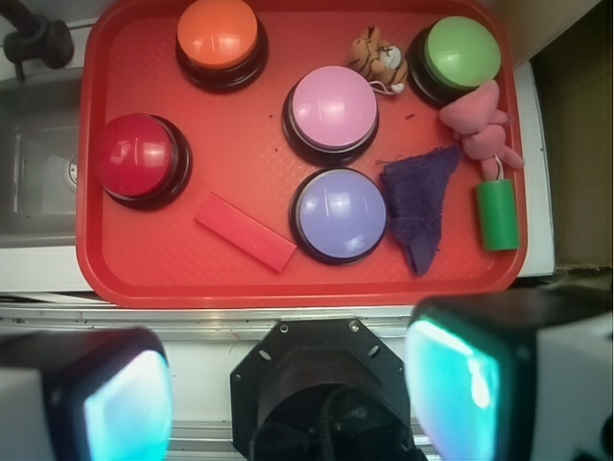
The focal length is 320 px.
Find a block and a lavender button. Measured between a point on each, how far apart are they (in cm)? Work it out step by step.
Block: pixel (246, 232), depth ≈ 27.5 cm
Lavender button: pixel (339, 212), depth ≈ 26.0 cm
Gap across the image ≈ 8.0 cm
Depth gap = 27.5 − 26.0 = 1.5 cm
Distance = √(gap across the image² + depth gap²) = √(8.0² + 1.5²) = 8.1 cm
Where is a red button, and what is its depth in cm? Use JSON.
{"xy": [138, 158], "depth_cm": 25.5}
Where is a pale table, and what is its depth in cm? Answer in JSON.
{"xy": [539, 144], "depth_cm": 29.1}
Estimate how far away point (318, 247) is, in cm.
26.2
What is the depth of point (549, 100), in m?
0.288
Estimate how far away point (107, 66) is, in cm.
28.9
